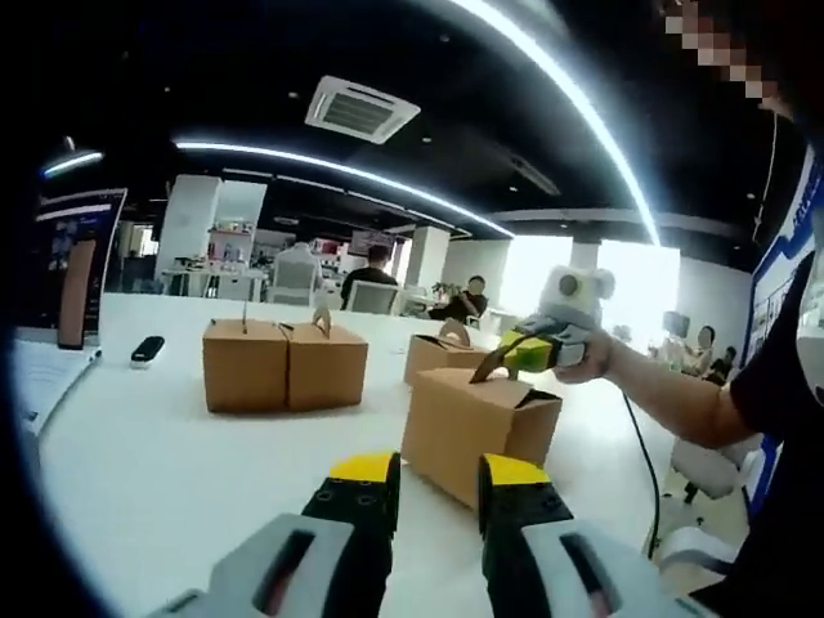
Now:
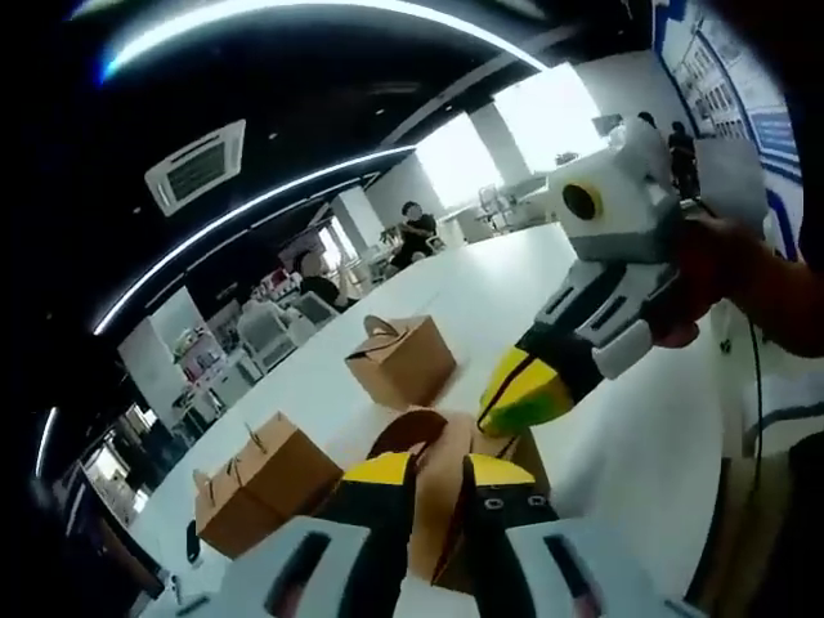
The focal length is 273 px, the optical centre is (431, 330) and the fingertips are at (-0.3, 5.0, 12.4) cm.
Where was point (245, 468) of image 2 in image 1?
[296, 334]
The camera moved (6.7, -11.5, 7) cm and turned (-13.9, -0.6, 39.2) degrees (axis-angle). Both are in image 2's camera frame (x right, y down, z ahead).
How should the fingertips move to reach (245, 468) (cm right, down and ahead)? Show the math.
In image 1: (296, 334)
Lens distortion: too large to triangulate
Estimated depth ~ 21.6 cm
Right of the camera ~ -20.2 cm
Down from the camera ~ 14.9 cm
From the fingertips = (right, down, depth) - fingertips = (-20.2, 14.9, 21.6) - (-0.3, 5.0, 12.4) = (-19.9, 9.9, 9.2) cm
Between the fingers? no
